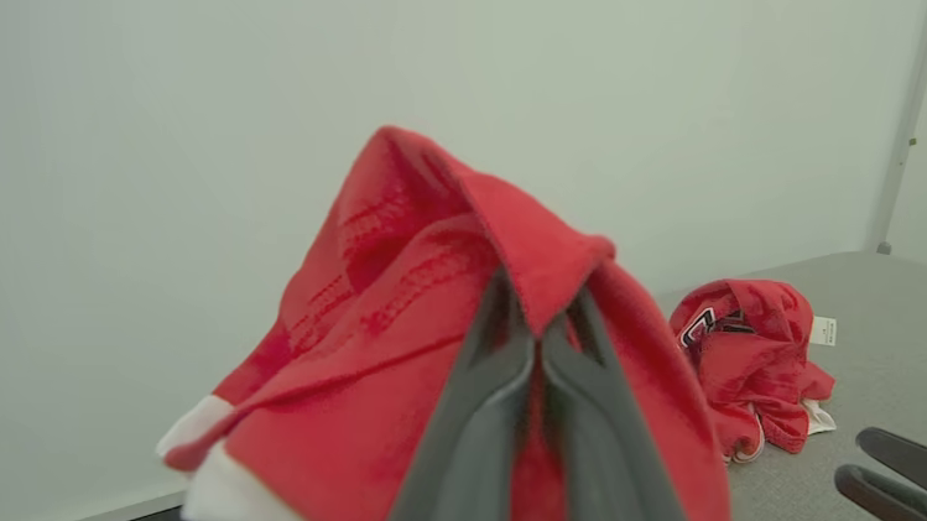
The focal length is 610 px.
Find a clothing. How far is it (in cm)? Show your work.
Pixel: (743, 321)
Opposite edges: (725, 280), (798, 451)
Size in the image = √((798 - 725)² + (451 - 280)²) = 186 px
Real size ≈ 15.6 cm
Depth = focal length × real size / size in the image = 610 × 15.6 / 186 = 51.2 cm
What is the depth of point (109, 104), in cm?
60.7
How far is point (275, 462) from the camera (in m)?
0.087
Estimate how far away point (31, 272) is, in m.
0.608
